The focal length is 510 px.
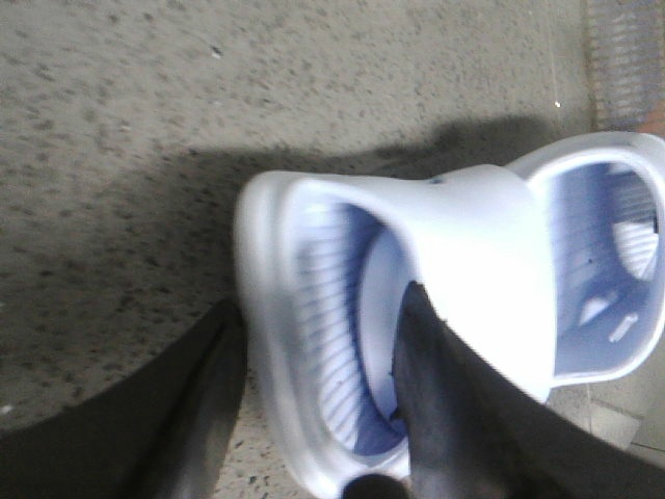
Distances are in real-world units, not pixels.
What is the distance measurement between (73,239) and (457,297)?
0.11 meters

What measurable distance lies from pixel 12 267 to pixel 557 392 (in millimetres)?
342

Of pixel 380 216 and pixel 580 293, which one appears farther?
pixel 580 293

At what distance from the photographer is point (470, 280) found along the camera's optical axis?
15.6cm

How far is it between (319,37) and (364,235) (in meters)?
0.09

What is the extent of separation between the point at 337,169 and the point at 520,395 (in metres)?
0.14

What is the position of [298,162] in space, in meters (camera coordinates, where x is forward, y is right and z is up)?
(0.189, -0.013, 0.024)

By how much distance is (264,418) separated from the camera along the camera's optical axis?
0.17 m

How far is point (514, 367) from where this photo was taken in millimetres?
169

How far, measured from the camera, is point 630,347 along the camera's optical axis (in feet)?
0.80

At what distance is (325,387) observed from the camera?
148mm

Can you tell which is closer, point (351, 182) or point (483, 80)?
point (351, 182)

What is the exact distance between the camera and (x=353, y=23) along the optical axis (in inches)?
8.36

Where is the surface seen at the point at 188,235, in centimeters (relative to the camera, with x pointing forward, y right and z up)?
(15.7, -4.5, -0.3)

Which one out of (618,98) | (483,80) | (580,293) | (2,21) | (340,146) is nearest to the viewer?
(2,21)

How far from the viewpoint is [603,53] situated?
1.426ft

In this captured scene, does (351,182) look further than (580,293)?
No

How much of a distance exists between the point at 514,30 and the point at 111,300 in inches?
11.23

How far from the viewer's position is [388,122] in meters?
0.23

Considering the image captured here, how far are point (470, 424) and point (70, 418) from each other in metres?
0.06

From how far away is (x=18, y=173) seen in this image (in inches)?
4.92

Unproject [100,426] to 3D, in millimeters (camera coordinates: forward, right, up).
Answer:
(70, -32, -27)

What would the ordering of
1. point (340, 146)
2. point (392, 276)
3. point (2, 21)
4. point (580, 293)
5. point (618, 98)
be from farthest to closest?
1. point (618, 98)
2. point (580, 293)
3. point (340, 146)
4. point (392, 276)
5. point (2, 21)
